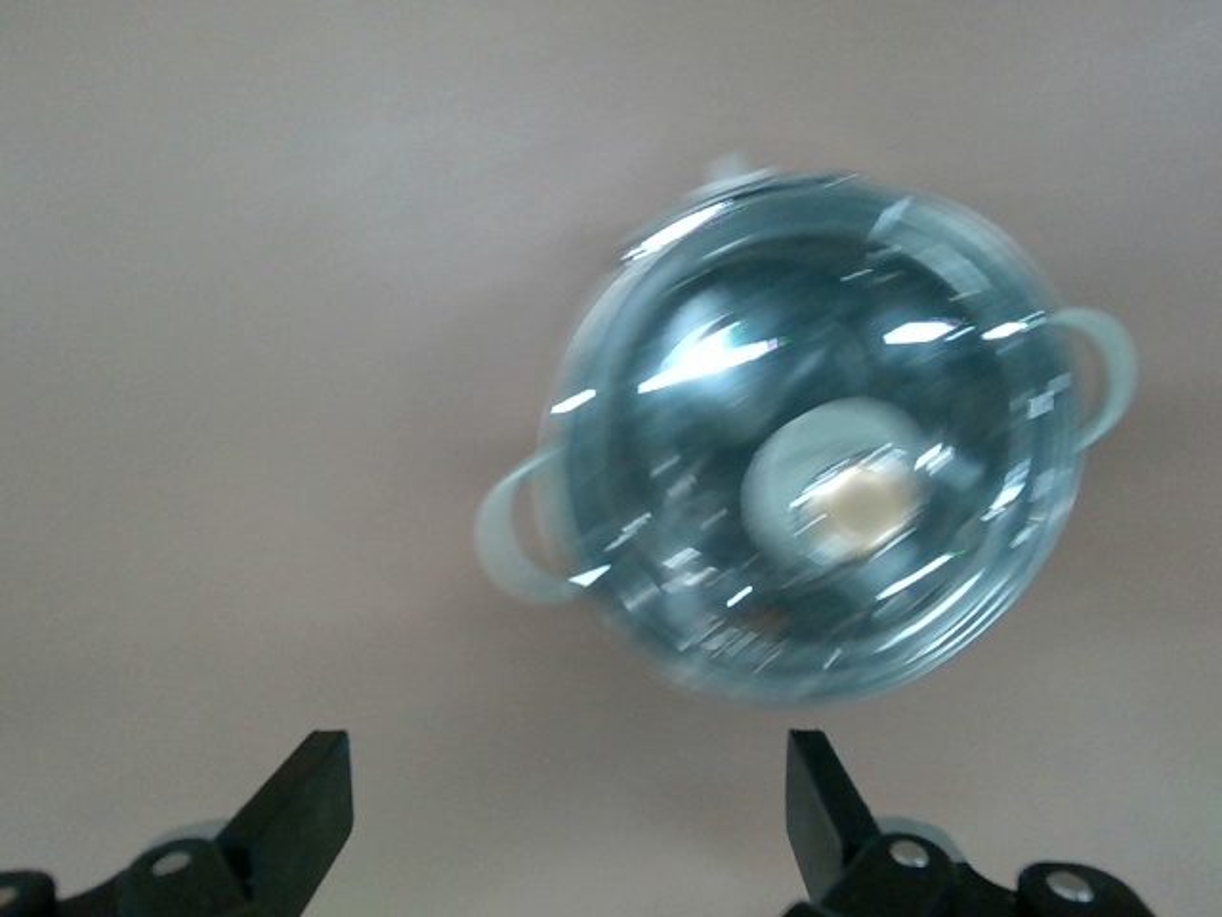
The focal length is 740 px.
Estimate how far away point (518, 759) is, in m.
0.522
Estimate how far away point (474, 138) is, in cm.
42.1
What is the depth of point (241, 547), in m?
0.473
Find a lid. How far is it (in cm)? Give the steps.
Pixel: (812, 419)
Edge pixels: (801, 176), (820, 695)
Apparent span = √((820 − 801)² + (695 − 176)²) = 519 px
Real span ≈ 25.3 cm
Distance from the camera = focal length × real span / apparent span = 740 × 25.3 / 519 = 36.1 cm
